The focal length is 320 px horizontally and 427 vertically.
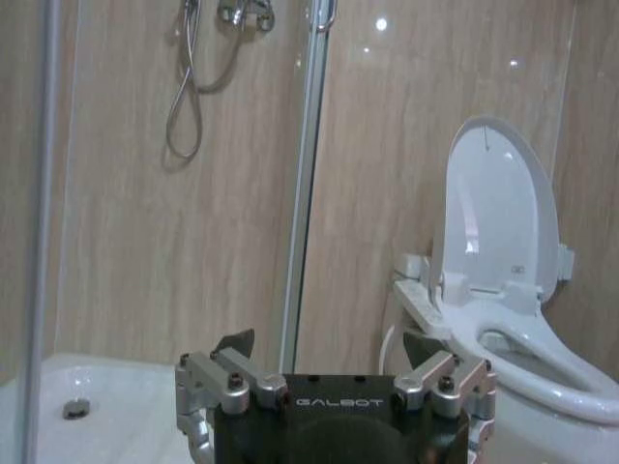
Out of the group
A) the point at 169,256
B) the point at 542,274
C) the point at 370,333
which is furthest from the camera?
the point at 370,333

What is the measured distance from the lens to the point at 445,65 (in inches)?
52.77

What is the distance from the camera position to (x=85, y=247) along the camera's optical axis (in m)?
1.129

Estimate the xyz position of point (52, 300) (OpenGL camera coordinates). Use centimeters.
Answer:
(-92.1, -18.0, -108.8)

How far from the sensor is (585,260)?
48.07 inches

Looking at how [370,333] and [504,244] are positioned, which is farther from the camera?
[370,333]

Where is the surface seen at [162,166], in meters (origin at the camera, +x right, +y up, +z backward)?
(-0.571, 0.181, -1.168)

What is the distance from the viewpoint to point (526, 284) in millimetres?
1047

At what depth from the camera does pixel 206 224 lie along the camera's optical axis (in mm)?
1195

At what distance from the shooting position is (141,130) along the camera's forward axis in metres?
1.156

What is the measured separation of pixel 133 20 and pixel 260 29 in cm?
45.8

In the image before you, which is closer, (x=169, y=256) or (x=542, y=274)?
(x=542, y=274)

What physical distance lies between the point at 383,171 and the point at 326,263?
0.367 metres

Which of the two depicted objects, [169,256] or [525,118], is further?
[525,118]

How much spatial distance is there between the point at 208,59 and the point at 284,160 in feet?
1.327

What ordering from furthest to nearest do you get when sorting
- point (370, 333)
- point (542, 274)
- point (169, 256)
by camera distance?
point (370, 333), point (169, 256), point (542, 274)

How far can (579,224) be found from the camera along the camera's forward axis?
1264mm

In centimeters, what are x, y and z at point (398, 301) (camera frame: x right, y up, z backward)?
(27.8, -17.6, -107.1)

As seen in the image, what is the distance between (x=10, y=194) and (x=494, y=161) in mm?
1517

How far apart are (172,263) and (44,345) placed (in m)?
0.453

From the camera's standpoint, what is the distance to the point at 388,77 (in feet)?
4.274

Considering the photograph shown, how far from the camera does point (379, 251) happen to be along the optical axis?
4.267ft

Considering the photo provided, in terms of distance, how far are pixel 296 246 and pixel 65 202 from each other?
889mm
